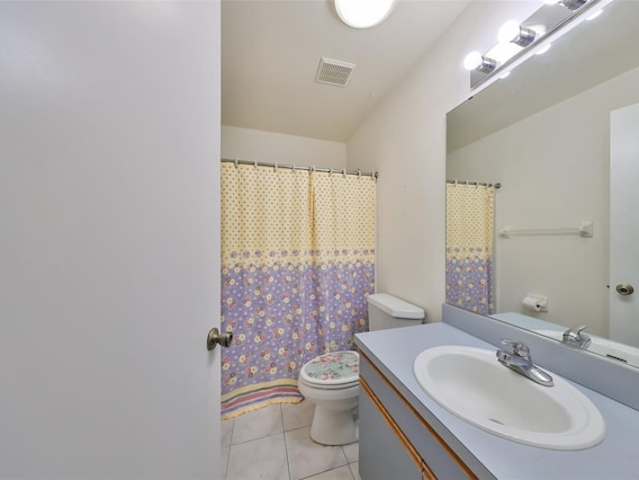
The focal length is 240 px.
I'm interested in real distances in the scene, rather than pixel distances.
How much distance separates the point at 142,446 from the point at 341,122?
2.21m

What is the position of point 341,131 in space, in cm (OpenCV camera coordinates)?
(22, -102, 223)

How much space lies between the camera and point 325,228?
5.96 ft

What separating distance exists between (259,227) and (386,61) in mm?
1299

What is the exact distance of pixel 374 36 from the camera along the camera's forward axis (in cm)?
124

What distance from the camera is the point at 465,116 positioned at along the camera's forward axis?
43.8 inches

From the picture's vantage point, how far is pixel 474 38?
3.47ft

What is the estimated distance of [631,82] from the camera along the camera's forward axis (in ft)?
2.02

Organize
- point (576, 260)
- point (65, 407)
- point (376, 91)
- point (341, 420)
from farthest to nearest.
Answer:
1. point (376, 91)
2. point (341, 420)
3. point (576, 260)
4. point (65, 407)

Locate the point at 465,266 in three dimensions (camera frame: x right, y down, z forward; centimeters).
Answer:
(74, 13, 117)

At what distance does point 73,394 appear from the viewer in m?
0.26

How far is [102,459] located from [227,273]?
4.48ft

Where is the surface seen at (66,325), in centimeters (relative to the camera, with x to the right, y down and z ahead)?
(-26, 9, 26)

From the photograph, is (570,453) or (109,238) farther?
(570,453)

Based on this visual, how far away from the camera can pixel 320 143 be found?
2427 millimetres

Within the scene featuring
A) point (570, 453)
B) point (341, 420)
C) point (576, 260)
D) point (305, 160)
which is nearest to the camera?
point (570, 453)

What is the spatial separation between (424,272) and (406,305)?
23 cm

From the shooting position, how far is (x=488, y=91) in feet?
3.31

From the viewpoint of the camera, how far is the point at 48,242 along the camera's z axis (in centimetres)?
25

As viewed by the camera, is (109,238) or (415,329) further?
(415,329)

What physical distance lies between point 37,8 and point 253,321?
1641 millimetres

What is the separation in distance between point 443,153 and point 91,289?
4.53ft

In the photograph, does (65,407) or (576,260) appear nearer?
(65,407)
